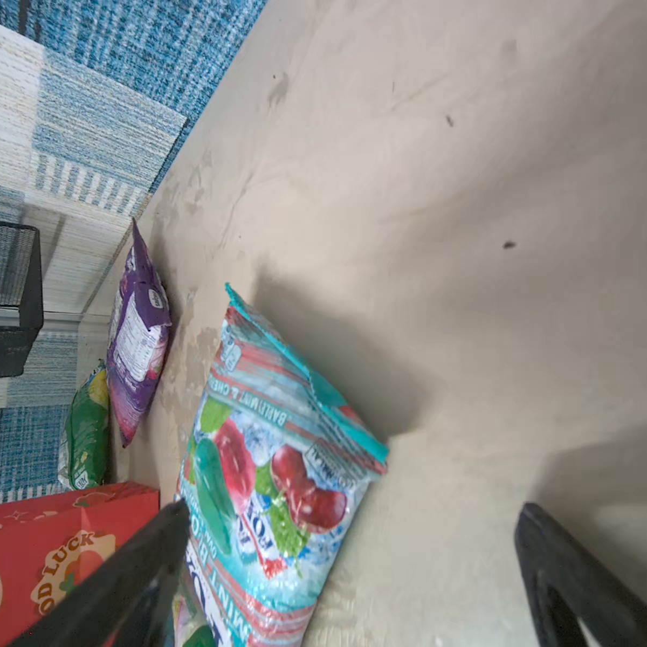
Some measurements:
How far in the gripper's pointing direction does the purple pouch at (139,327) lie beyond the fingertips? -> 21.3 cm.
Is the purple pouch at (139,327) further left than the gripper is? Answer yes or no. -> Yes.
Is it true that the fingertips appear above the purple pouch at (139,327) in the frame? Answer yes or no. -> No.
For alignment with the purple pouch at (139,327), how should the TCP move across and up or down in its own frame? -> 17.6 cm to the left / 5.7 cm down.
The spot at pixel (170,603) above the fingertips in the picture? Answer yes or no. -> No.
